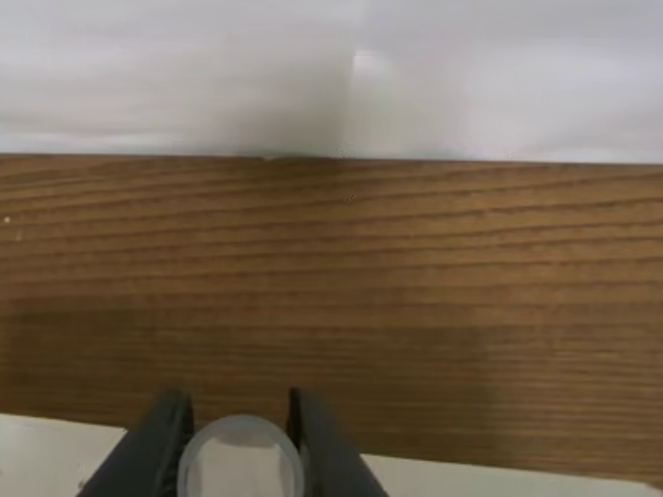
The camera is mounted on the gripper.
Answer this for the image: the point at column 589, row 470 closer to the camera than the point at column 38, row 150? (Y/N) Y
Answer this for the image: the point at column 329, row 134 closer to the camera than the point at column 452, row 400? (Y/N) N
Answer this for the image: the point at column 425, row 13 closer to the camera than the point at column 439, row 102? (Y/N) Y
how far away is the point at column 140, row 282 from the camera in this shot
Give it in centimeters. about 23.6cm
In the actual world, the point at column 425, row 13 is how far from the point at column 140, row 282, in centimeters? about 14.9cm
